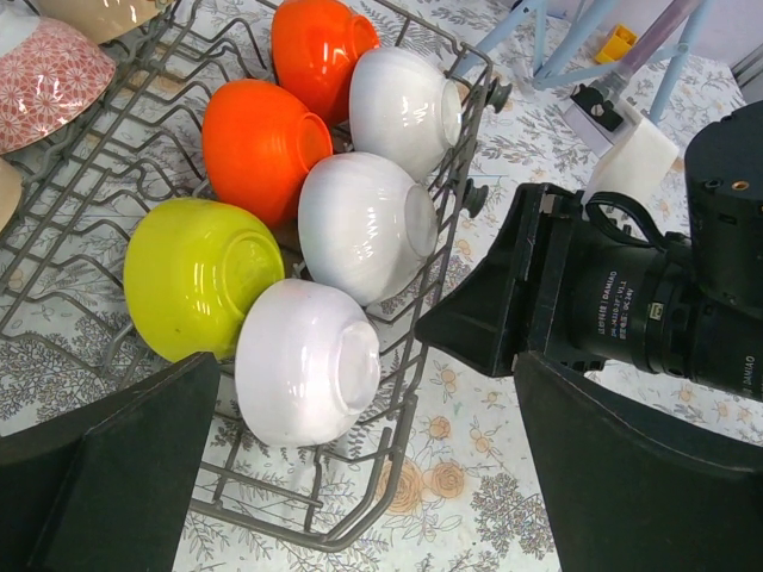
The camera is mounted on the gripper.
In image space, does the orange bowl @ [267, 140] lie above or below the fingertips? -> above
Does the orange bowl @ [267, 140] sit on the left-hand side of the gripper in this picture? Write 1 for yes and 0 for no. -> 1
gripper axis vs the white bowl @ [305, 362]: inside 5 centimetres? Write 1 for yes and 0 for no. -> 0
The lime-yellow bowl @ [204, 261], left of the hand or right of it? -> left
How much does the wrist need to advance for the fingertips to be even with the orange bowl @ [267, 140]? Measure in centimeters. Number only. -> 22.1
